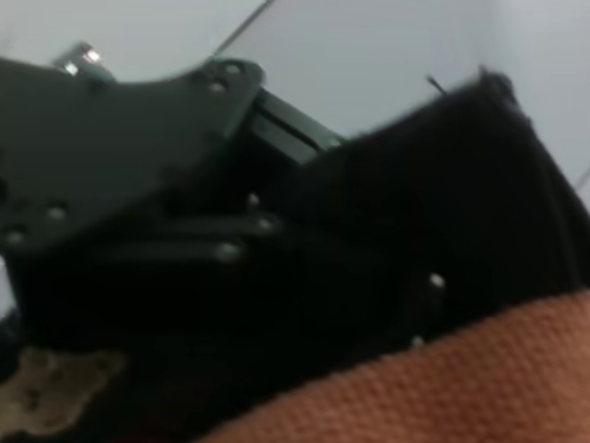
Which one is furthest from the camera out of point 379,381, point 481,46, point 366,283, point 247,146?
point 481,46

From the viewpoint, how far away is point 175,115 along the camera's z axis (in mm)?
203

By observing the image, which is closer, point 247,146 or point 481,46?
point 247,146

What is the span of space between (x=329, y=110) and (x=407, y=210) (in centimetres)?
69.6

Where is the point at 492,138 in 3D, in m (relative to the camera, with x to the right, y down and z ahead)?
(0.028, -0.012, 0.144)

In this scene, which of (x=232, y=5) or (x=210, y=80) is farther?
(x=232, y=5)

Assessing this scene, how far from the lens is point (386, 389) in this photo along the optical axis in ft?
0.41

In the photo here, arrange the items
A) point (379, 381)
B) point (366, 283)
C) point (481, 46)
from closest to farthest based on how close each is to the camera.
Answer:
point (379, 381) < point (366, 283) < point (481, 46)

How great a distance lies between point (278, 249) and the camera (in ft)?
0.56

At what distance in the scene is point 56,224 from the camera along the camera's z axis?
175 mm

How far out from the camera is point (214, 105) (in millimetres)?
205

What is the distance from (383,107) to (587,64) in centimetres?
16.1

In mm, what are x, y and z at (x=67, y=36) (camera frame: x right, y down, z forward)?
(-185, -151, 800)

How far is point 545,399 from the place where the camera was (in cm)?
12.3

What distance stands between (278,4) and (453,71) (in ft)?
0.66

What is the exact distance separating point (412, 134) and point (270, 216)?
3.5 centimetres

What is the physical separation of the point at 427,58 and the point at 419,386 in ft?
2.47

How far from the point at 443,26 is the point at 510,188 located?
0.76m

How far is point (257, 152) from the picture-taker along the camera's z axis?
20.1 cm

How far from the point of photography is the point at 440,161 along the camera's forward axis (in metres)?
0.15

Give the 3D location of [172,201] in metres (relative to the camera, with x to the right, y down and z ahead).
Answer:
(-0.023, -0.004, 0.183)

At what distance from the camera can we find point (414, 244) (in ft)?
0.51

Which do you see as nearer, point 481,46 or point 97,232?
point 97,232
